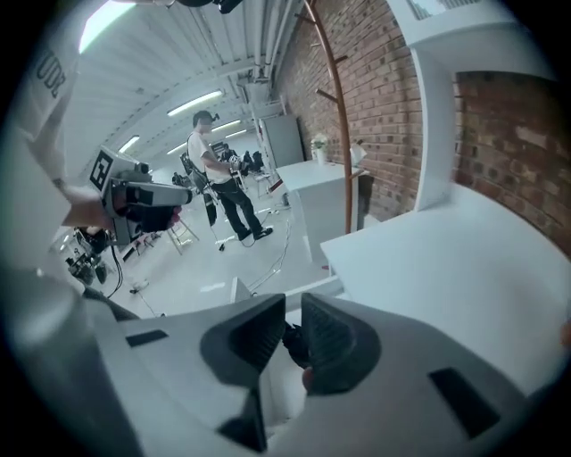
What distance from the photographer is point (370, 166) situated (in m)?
0.850

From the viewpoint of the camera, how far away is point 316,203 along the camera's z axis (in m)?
0.920

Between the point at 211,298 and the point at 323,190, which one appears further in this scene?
the point at 211,298

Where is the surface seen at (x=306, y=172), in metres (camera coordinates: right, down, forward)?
(0.161, -0.514, 1.184)

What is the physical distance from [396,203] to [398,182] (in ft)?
0.445

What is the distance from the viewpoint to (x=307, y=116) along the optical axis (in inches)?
58.92

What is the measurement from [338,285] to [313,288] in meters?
0.078

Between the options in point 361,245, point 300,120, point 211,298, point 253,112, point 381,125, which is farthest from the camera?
point 253,112

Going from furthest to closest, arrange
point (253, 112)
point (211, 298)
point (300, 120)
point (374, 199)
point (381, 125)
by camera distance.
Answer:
point (253, 112) → point (300, 120) → point (211, 298) → point (374, 199) → point (381, 125)

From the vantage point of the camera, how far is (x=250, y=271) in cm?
135.2

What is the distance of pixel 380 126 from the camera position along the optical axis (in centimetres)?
61.0

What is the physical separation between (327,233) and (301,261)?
41.7 centimetres

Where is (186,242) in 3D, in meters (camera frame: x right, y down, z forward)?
(-1.977, 0.269, 2.209)

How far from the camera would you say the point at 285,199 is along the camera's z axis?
2.426 meters

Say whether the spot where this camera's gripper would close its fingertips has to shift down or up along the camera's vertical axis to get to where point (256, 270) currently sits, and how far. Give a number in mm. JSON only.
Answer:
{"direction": "down", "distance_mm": 384}

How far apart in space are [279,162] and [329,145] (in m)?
1.014

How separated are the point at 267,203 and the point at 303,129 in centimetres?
155.9

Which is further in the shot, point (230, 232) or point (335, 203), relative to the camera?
point (230, 232)

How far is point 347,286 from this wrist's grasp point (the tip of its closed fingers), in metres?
0.180

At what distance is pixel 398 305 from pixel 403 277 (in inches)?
2.54

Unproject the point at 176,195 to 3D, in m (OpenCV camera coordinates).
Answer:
(-0.178, -0.051, 0.173)

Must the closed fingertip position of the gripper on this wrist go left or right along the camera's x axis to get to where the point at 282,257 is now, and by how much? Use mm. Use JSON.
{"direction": "left", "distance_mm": 64}

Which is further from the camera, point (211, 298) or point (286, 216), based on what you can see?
point (286, 216)

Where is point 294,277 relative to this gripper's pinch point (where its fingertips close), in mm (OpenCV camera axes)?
(59, 387, 1065)

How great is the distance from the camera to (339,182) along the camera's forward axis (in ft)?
2.829

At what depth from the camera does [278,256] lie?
56.56 inches

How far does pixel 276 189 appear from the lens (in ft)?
5.496
